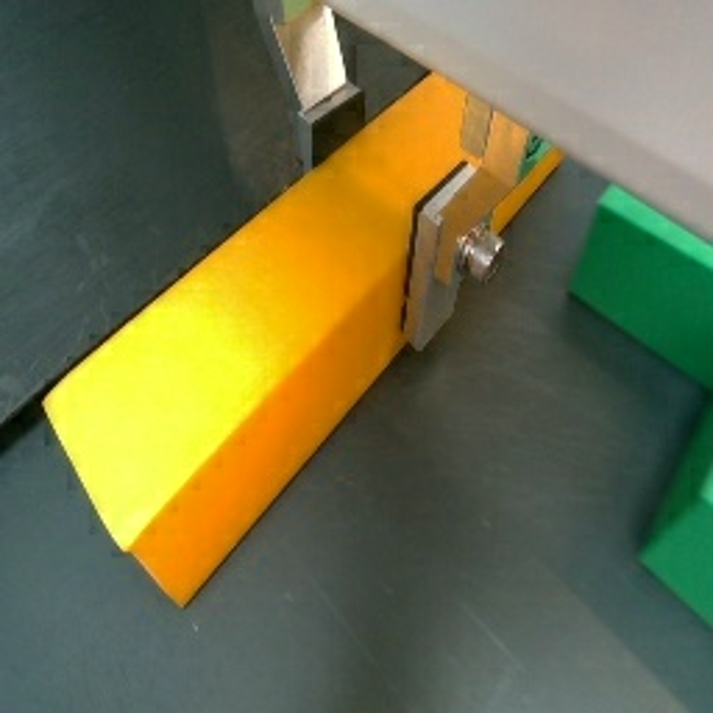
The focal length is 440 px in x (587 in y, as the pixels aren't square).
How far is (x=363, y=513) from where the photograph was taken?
0.124 meters

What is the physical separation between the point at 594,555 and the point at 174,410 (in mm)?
110

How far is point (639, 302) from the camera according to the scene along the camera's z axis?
140mm

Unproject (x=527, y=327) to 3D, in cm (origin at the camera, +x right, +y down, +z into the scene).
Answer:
(6.3, -0.9, 15.2)

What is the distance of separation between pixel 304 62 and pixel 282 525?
0.320 ft

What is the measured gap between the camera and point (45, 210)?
139 millimetres

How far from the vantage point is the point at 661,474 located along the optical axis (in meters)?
0.125

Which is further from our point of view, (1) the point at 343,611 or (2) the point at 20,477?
(2) the point at 20,477

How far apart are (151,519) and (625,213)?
143mm

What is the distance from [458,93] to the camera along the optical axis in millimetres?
150

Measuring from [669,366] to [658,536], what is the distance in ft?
0.184

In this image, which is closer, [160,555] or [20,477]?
[160,555]

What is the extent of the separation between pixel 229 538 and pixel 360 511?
0.036 m

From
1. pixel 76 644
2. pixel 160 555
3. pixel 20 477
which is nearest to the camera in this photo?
pixel 160 555

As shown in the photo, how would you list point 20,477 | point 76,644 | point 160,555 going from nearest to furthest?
point 160,555 → point 76,644 → point 20,477

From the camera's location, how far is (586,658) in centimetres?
10.4

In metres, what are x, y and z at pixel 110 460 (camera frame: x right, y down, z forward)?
(-0.048, 0.015, 0.088)

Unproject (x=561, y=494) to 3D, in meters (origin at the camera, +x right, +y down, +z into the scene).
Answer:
(0.061, 0.029, 0.123)

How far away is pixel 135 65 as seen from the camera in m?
0.153

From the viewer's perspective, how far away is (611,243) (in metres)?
0.138

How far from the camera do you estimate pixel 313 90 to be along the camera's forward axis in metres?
0.126

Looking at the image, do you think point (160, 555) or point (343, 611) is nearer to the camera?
point (160, 555)

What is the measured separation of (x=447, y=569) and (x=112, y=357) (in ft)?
0.302
